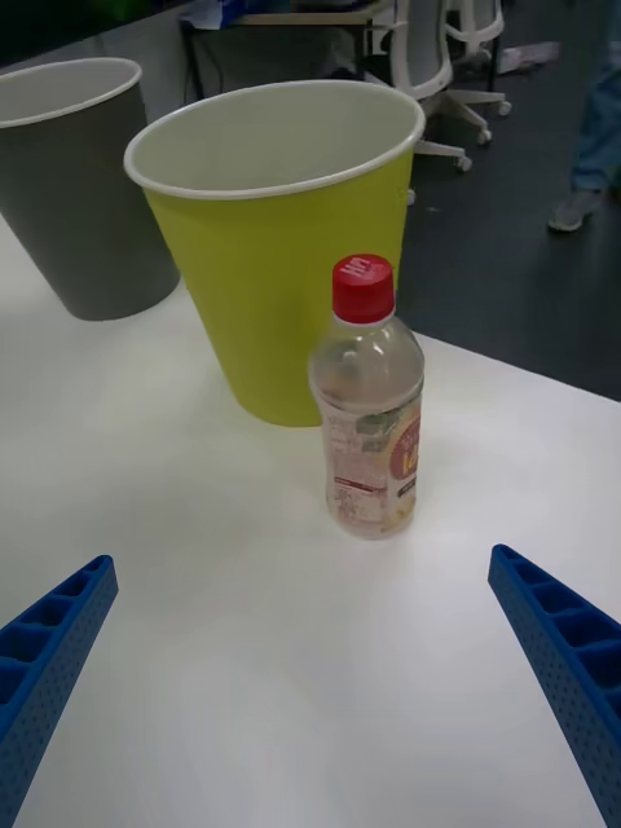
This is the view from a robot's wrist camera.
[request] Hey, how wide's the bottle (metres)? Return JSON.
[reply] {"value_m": 0.061}
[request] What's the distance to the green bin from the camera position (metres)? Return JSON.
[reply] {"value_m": 0.306}
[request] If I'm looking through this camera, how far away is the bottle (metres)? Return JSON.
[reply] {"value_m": 0.277}
